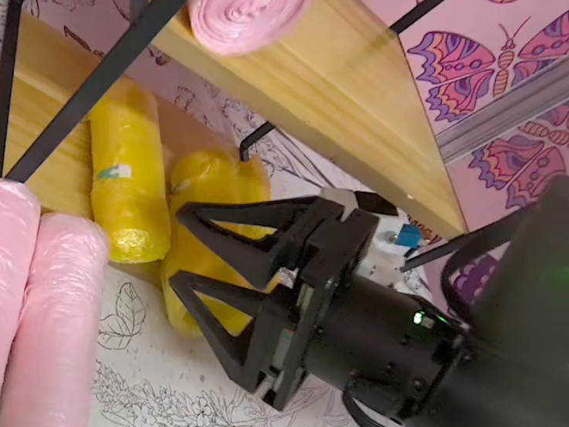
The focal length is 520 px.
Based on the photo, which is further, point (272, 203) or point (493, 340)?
point (272, 203)

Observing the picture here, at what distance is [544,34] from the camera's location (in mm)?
890

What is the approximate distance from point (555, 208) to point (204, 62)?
0.15m

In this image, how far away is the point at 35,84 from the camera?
15.69 inches

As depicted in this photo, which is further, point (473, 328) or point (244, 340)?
point (244, 340)

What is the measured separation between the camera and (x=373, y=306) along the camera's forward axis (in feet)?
0.95

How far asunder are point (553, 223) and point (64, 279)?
0.747 ft

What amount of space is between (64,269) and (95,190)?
98mm

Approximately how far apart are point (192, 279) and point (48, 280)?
0.10m

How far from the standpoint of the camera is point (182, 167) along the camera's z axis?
0.46 metres

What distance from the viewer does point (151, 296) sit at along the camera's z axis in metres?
0.41

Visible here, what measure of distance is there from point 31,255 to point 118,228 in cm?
8.3

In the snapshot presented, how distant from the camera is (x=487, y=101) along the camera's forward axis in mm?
966

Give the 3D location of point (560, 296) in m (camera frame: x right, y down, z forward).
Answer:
(0.096, 0.032, 0.249)

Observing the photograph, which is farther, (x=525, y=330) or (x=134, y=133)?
(x=134, y=133)

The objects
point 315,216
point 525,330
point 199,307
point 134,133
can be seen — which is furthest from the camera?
point 134,133

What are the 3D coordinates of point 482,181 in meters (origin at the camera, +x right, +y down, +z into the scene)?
(0.270, -0.036, 0.973)

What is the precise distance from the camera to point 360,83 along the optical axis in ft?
1.37

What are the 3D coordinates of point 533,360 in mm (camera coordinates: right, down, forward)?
(95, 59, 262)

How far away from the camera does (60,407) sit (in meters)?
0.26

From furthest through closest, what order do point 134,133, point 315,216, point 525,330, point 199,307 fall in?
point 134,133 > point 199,307 > point 315,216 > point 525,330

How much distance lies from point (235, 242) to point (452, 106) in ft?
2.35

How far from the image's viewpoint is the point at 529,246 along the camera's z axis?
256mm
